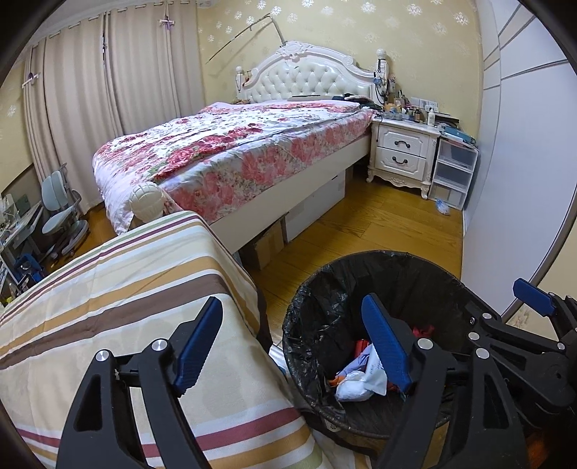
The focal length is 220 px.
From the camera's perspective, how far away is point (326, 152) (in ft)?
3.558

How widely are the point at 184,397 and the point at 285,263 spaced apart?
0.977m

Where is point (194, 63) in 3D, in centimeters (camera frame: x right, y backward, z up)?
(-134.5, -207.6, 247.2)

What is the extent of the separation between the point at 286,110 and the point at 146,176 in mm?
1174

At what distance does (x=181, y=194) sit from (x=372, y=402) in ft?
2.064

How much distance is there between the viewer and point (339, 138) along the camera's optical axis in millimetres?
1135

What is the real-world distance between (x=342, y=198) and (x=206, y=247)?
1.397m

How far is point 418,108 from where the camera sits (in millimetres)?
1365

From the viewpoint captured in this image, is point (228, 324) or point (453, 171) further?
point (453, 171)

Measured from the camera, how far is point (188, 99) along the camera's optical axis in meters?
2.309

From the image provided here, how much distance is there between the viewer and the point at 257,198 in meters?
0.814

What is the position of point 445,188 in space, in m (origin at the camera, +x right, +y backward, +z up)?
(1.183, -1.361, 0.418)

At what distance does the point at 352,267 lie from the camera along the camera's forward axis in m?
0.319

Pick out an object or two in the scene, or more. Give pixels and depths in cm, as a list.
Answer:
- white nightstand (404, 155): 140.4 cm
- floral bed (234, 151): 66.6 cm

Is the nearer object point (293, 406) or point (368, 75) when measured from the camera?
point (293, 406)

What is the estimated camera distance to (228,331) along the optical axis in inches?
6.65

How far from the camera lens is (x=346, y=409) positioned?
0.221 metres

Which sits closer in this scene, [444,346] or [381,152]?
[444,346]
